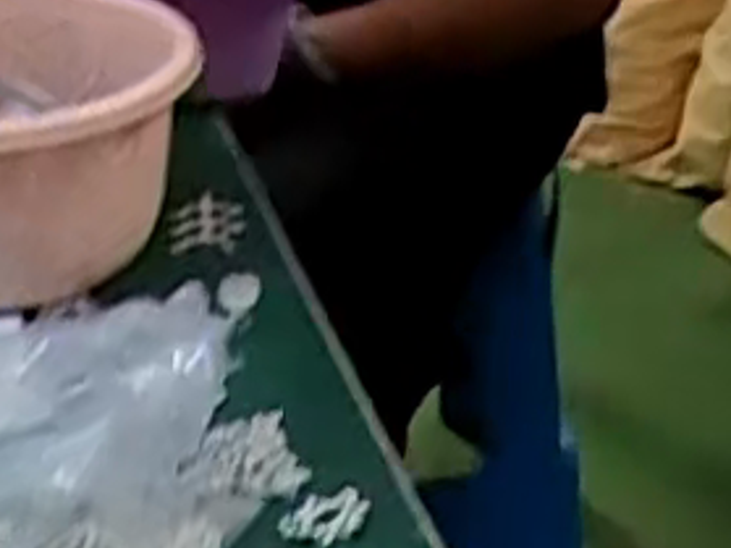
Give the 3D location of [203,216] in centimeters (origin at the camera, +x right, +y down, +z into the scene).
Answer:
(-6.7, -2.4, 64.5)

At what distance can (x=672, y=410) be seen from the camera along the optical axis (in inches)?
64.35

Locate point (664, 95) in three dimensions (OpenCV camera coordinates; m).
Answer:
(0.387, -0.231, 1.925)

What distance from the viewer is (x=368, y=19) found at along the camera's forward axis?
3.409ft

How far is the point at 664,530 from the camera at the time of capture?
1.591 metres

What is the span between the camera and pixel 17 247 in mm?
584

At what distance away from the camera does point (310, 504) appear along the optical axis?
0.468 meters

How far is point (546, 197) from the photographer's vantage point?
123.0cm

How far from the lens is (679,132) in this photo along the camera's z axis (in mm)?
1942

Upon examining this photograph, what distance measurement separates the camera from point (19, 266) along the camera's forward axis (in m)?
0.594

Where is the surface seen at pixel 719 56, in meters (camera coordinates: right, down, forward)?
(0.427, -0.263, 1.791)

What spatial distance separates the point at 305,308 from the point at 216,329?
0.133 feet

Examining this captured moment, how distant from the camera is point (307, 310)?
58.7 cm

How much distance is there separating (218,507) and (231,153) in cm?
28.8
